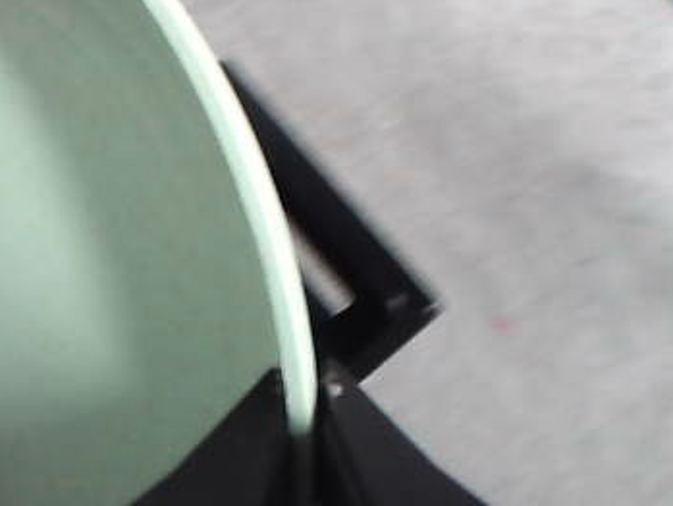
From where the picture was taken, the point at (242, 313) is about 14.0 cm away.
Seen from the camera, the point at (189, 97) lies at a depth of 12.9 cm.
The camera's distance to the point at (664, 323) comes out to 51.2 cm.
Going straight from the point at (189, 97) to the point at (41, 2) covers 3.7 cm.
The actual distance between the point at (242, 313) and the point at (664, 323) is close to 42.5 cm.
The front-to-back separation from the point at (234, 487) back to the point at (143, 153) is 5.3 cm.
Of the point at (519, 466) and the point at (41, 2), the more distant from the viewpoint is the point at (519, 466).
